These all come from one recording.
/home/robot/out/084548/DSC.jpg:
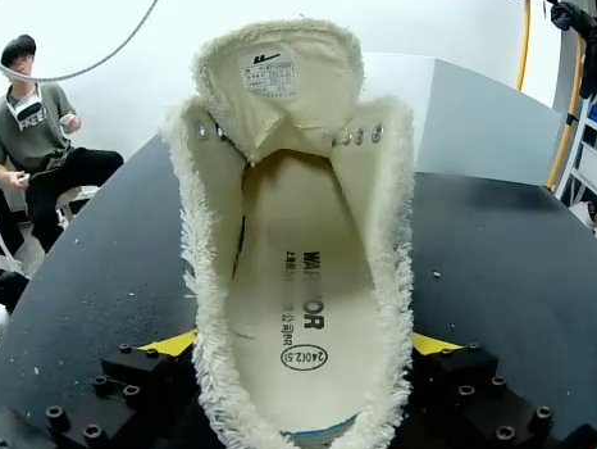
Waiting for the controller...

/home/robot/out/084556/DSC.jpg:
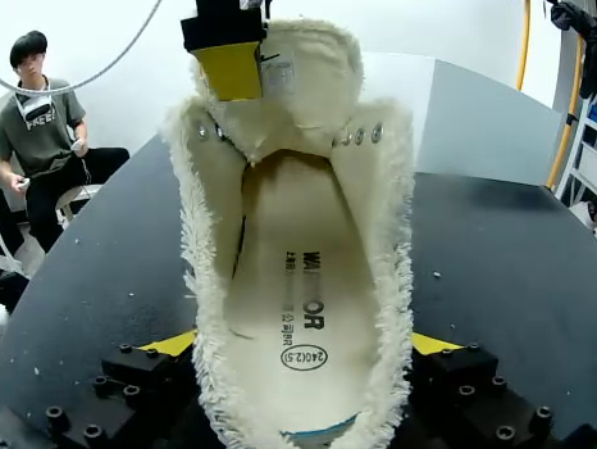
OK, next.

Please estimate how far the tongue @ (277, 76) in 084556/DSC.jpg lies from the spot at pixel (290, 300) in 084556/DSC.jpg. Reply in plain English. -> I'd say 0.113 m.
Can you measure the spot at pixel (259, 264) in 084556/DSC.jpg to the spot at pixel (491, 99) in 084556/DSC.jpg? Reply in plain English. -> The distance is about 0.332 m.
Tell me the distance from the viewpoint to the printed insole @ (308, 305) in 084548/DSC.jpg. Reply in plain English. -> Roughly 0.114 m from the viewpoint.
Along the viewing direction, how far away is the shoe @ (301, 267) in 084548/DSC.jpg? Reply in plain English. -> Roughly 0.132 m.
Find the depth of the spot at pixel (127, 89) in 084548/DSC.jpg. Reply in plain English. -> Roughly 1.213 m.
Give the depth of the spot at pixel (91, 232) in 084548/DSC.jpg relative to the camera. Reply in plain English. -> The depth is 0.186 m.
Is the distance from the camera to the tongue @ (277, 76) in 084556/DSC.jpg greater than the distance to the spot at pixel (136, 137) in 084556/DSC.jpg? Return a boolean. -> false
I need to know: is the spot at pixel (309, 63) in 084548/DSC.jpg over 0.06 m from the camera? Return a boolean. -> true
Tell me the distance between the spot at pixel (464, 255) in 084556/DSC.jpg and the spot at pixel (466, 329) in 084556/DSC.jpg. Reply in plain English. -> 0.071 m or so.
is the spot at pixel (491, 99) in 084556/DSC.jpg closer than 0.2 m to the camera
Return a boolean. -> false
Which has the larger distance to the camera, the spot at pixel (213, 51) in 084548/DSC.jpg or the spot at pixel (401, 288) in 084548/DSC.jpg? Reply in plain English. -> I think the spot at pixel (213, 51) in 084548/DSC.jpg.
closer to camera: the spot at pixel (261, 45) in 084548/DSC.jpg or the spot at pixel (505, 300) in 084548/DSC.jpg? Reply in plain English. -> The spot at pixel (261, 45) in 084548/DSC.jpg is closest.
